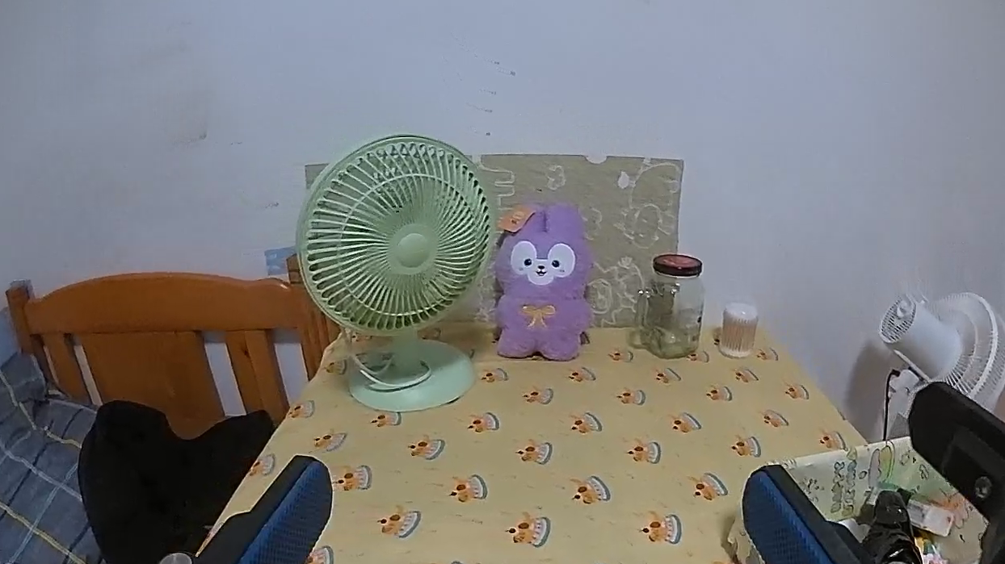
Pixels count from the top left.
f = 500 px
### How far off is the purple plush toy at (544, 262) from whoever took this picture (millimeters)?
694 mm

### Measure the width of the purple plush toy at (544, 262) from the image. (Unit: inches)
4.8 in

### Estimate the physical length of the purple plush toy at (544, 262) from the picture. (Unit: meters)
0.218 m

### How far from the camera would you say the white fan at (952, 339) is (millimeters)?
659 mm

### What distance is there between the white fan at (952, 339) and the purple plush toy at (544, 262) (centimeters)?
74.7 cm

